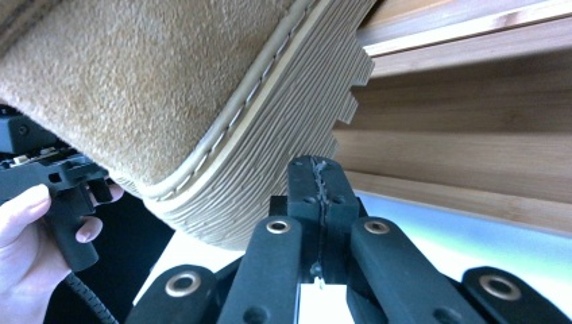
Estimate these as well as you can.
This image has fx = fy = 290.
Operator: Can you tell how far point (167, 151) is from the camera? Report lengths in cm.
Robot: 12.0 cm.
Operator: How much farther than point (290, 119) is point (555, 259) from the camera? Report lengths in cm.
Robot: 6.0 cm.
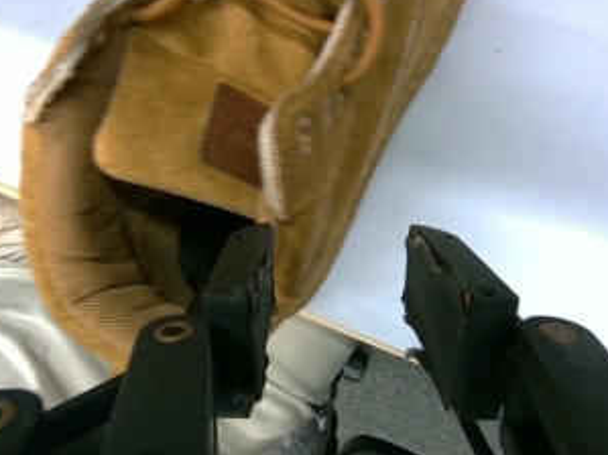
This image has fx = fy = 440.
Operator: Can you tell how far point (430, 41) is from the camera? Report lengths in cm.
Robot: 20.6 cm.
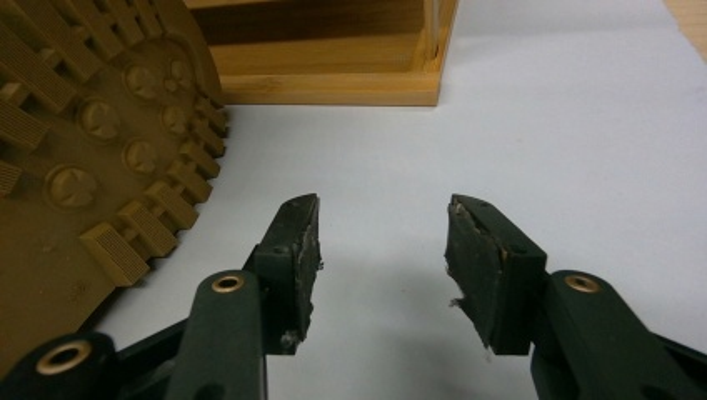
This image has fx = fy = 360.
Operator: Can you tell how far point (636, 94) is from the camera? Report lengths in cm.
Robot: 18.7 cm.
